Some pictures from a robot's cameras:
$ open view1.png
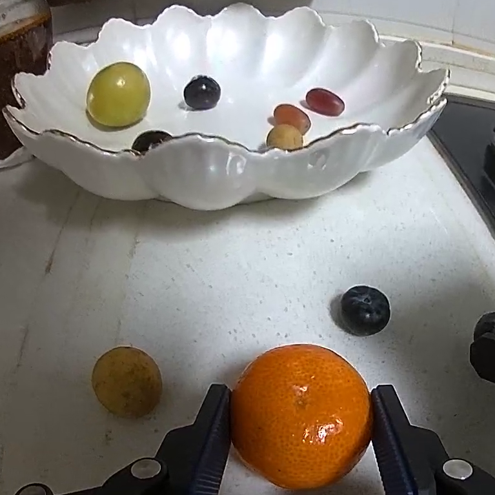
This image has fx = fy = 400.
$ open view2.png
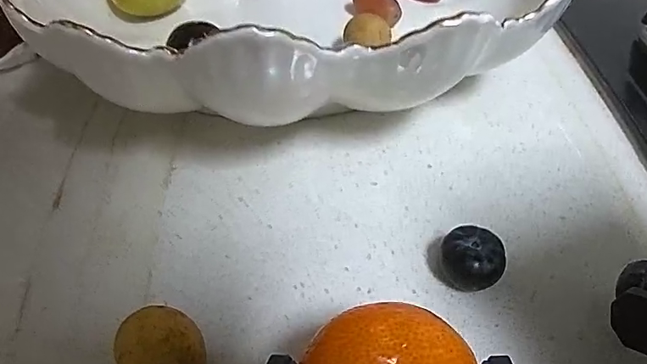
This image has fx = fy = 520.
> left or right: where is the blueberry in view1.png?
Right.
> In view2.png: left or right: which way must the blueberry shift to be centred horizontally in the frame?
Left.
